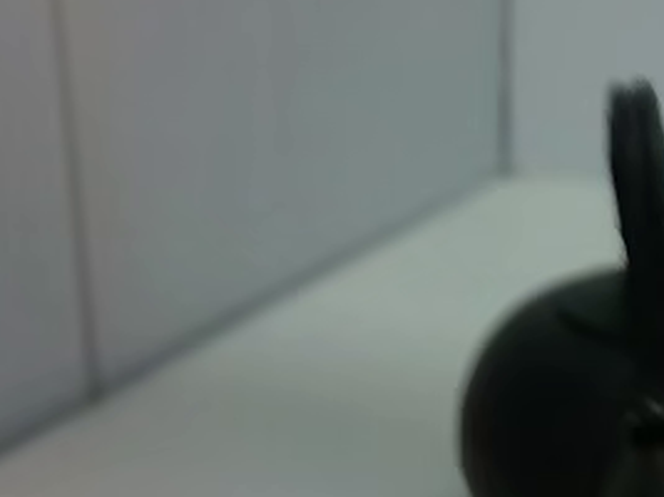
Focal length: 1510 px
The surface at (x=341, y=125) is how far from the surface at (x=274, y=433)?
Approximately 22.9 centimetres.

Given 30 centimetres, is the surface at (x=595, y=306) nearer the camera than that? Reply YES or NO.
NO

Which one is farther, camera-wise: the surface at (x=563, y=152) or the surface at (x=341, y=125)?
The surface at (x=563, y=152), I'd say.

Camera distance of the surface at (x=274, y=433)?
The surface at (x=274, y=433) sits about 59.6 centimetres away.

